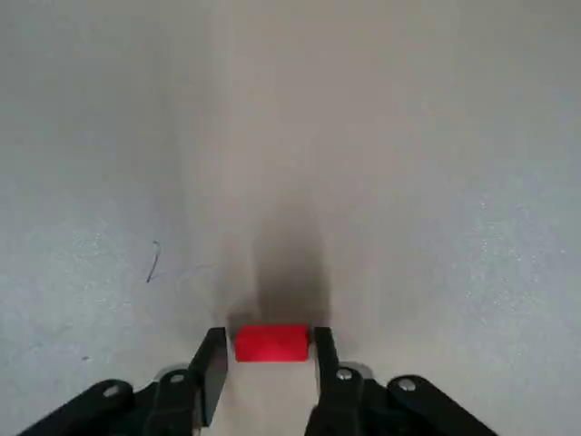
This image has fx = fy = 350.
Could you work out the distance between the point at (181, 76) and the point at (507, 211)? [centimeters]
about 14.5 centimeters
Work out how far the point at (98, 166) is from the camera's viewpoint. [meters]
about 0.154 meters
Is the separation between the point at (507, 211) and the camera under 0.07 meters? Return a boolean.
false
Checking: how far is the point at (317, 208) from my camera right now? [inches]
about 5.9 inches
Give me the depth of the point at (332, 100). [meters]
about 0.143 meters
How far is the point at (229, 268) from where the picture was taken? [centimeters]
about 15.7 centimeters
